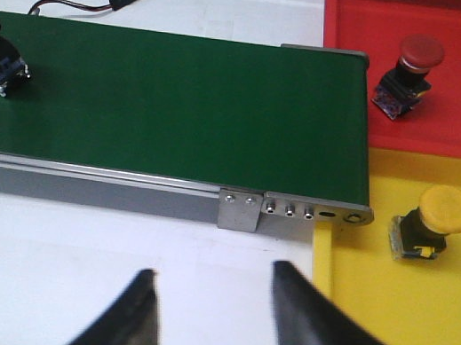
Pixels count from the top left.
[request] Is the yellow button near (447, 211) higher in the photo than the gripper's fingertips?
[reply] yes
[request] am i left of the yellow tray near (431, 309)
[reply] yes
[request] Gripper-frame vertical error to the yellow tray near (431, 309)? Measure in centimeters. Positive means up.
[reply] -14.4
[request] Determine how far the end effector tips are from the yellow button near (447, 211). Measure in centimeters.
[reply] 24.9
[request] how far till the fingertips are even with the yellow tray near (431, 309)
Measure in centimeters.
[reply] 18.5
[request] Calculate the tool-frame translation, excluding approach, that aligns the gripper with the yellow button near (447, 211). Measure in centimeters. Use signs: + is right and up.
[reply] (16.4, -5.7)
